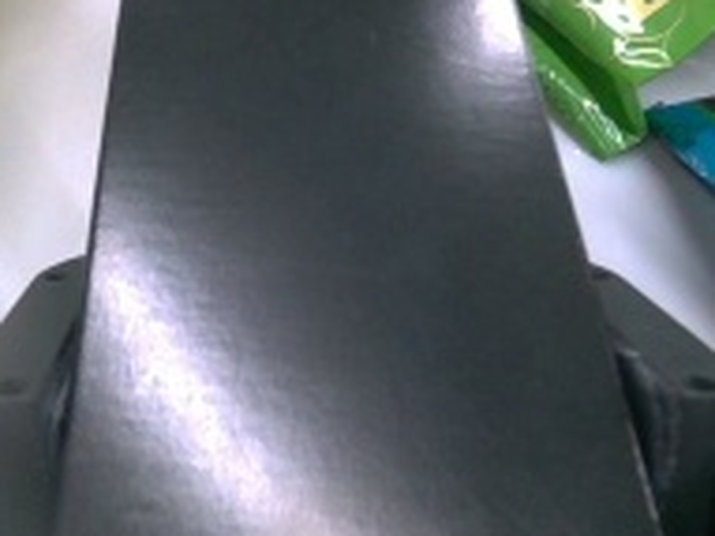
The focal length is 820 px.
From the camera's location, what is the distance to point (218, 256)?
0.08 m

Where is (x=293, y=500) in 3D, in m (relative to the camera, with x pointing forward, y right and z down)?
(0.065, -0.005, 0.019)

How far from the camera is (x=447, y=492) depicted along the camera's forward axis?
0.07 metres

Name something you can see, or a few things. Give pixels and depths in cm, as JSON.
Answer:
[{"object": "long black box", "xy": [338, 245], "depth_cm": 7.8}, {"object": "white tray", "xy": [1, 54], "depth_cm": 17.8}]

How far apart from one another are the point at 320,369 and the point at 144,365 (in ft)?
0.05

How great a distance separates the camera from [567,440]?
7.1cm

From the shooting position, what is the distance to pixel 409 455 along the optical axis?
0.224 ft

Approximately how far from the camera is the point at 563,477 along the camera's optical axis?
0.07 m

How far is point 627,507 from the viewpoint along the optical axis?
6.9 centimetres

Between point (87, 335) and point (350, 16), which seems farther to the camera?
point (350, 16)

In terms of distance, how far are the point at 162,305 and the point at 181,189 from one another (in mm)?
13

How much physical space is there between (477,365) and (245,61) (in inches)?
1.65

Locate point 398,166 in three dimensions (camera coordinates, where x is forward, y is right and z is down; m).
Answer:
(0.084, 0.004, -0.010)

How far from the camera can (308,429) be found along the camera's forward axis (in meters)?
0.07

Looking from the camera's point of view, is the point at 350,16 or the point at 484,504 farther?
the point at 350,16

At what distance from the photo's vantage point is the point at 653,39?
16.6 centimetres

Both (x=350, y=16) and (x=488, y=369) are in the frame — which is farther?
(x=350, y=16)

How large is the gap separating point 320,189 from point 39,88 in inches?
4.67
